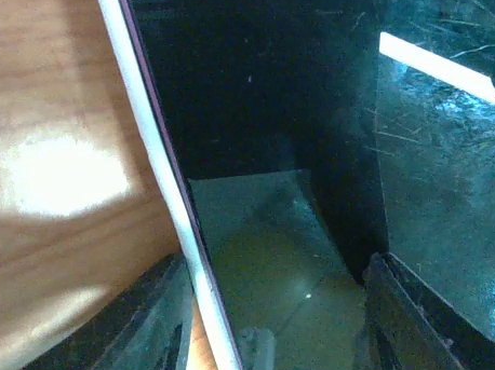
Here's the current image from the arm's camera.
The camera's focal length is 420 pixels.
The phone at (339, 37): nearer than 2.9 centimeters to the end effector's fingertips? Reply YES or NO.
NO

